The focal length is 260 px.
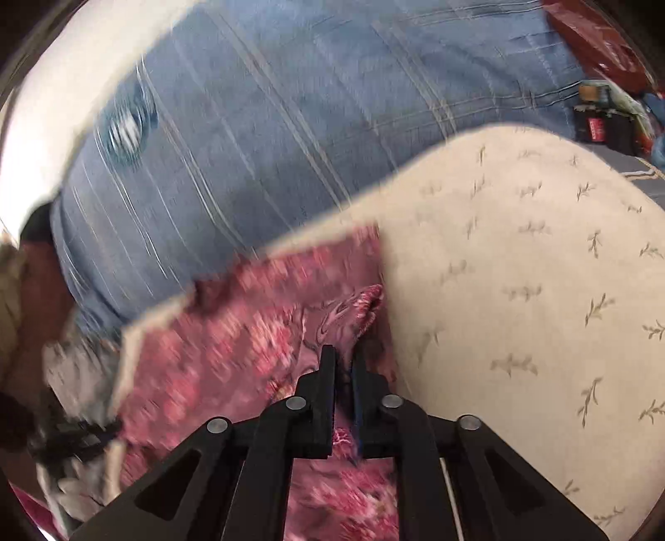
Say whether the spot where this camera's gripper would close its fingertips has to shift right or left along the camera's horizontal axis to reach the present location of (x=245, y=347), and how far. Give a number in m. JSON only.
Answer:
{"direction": "left", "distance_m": 0.066}

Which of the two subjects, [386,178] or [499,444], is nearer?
[499,444]

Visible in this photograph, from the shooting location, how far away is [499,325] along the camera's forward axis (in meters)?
0.117

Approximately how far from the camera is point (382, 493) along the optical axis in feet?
0.268

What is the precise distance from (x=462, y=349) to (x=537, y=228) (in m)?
0.101

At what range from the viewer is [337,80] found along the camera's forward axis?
0.219m

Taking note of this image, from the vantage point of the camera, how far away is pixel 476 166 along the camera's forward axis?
0.201 m

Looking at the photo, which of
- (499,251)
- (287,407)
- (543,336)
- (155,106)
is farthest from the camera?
(155,106)

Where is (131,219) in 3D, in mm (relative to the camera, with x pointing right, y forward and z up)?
(-355, 328, 114)

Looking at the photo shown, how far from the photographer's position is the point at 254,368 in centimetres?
15.6

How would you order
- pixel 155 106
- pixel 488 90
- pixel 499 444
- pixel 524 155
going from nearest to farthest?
pixel 499 444 < pixel 524 155 < pixel 488 90 < pixel 155 106

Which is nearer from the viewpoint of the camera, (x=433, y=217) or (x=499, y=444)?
(x=499, y=444)

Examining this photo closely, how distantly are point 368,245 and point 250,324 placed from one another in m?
0.106

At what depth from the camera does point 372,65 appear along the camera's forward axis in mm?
205

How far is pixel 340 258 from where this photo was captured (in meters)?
0.190

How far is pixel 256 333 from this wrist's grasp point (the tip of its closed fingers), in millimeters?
74

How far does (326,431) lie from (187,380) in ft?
0.585

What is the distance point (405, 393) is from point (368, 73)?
30.4 cm

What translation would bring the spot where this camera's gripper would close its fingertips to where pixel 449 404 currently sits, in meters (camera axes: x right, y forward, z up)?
(0.054, -0.021, -0.023)

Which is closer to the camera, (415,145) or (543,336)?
(543,336)

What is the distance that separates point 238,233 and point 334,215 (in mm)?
135

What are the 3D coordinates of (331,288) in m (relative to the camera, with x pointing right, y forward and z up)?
(-0.003, 0.173, -0.002)

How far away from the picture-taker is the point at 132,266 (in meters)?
0.370

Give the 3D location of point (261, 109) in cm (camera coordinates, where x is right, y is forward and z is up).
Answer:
(-9.0, 24.4, 20.9)

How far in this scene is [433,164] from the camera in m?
0.235

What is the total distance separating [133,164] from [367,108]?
37.0 cm

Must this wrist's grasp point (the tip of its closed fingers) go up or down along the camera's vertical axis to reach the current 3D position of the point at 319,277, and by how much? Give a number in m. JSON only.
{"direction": "up", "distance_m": 0.042}
